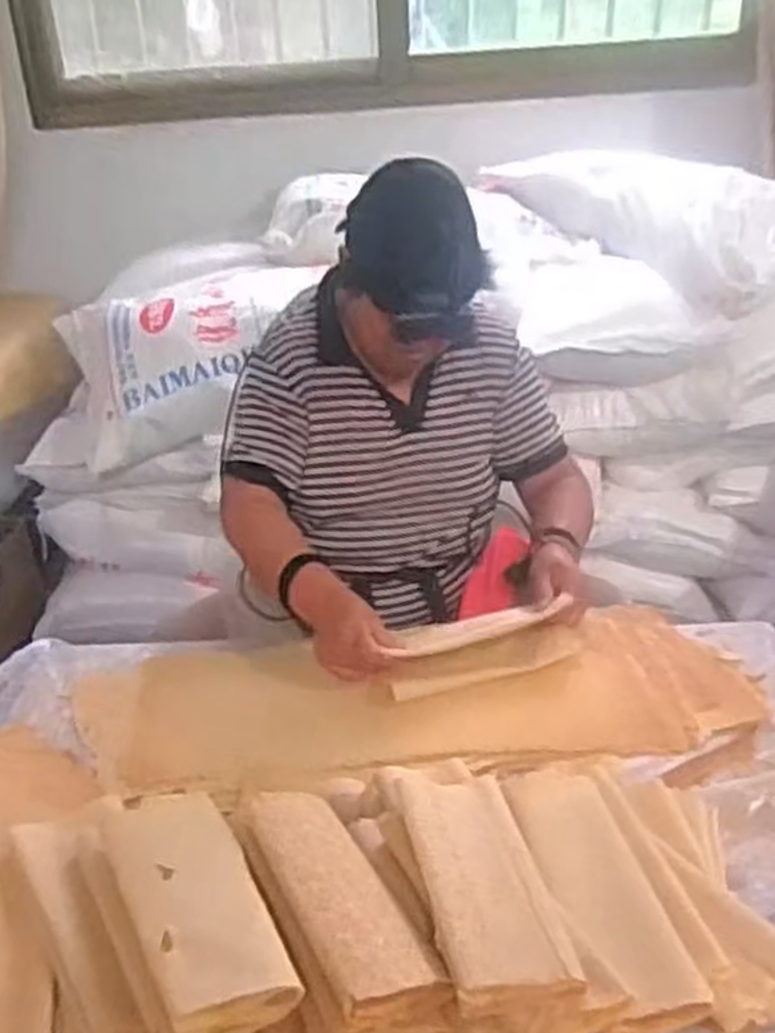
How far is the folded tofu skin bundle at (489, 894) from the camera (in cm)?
83.0
